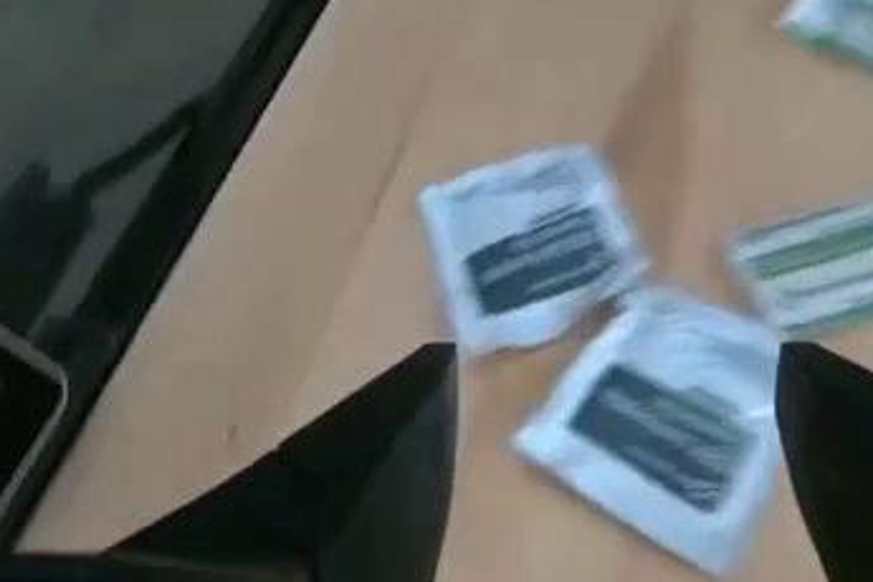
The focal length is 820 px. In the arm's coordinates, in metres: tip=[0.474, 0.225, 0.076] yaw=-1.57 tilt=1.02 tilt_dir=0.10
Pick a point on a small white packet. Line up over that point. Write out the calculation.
Small white packet: at (651, 431)
Where the gripper would land: (663, 544)
Offset right in the image ≈ -0.001 m
Offset up in the image ≈ 0.025 m
Image right, in the arm's axes = (cos(yaw), sin(yaw)) = (cos(-1.57), sin(-1.57)) = (0.001, -1.000)
Image up, in the arm's axes = (-sin(yaw), cos(yaw)) = (1.000, 0.001)
Move = offset right × image right + offset up × image up = -0.001 × (0.001, -1.000) + 0.025 × (1.000, 0.001) = (0.025, 0.001) m
New position = tip + move = (0.474, 0.225) + (0.025, 0.001) = (0.499, 0.226) m
Length of the move = √(0.025² + 0.001²) = 0.025 m
Already lined up (within 0.02 m)? 0.025 ≥ 0.02, so no
